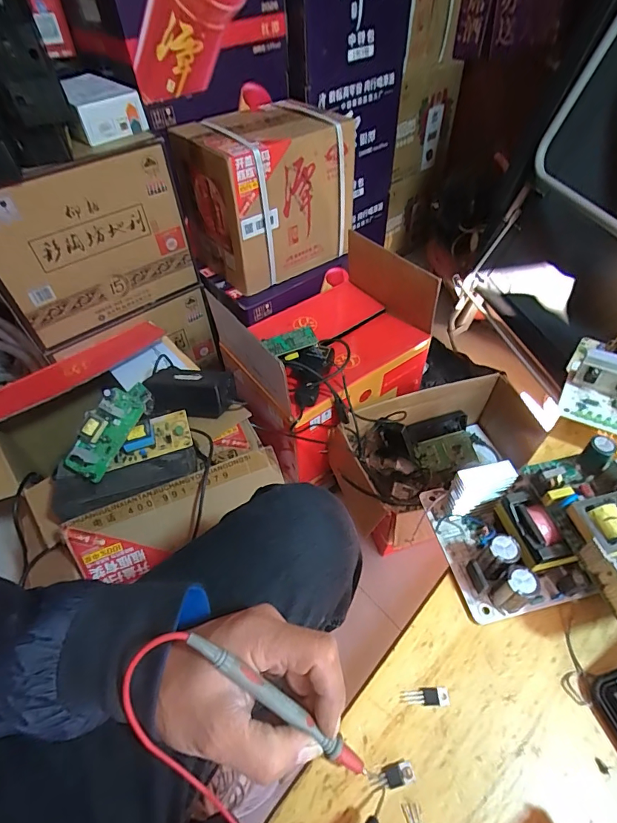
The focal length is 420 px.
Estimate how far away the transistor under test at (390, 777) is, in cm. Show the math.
Opposite edges: (370, 784), (413, 769)
True size ≈ 2.8 cm
Size in the image = sqrt((413 - 370)^2 + (784 - 769)^2) = 46 px
Depth = focal length * true size / size in the image = 420 * 2.8 / 46 = 25.6 cm
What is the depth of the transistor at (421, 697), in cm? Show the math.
Opposite edges: (400, 697), (449, 697)
True size ≈ 3.3 cm
Size in the image = 449 - 400 = 49 px
Depth = focal length * true size / size in the image = 420 * 3.3 / 49 = 28.3 cm
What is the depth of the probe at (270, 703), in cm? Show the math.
Opposite edges: (191, 633), (367, 775)
True size ≈ 13.1 cm
Size in the image = sqrt((367 - 191)^2 + (775 - 633)^2) = 226 px
Depth = focal length * true size / size in the image = 420 * 13.1 / 226 = 24.3 cm
